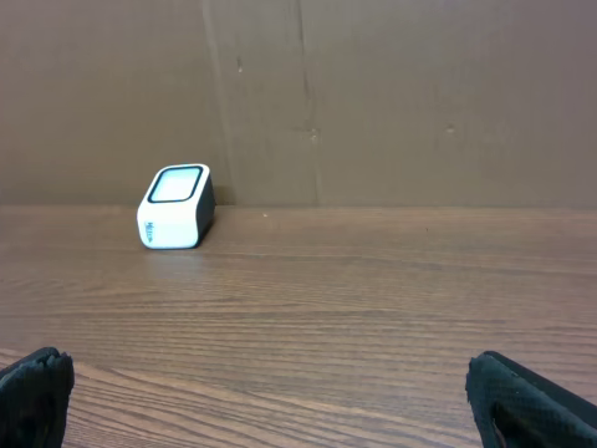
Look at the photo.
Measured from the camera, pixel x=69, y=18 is 64 cm away.
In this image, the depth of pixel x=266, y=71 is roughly 59 cm.
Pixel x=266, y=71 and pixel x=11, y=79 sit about 52 cm from each other.
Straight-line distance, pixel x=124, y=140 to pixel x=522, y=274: 65 cm.
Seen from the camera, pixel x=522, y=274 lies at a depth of 43 cm.
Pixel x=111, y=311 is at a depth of 44 cm.
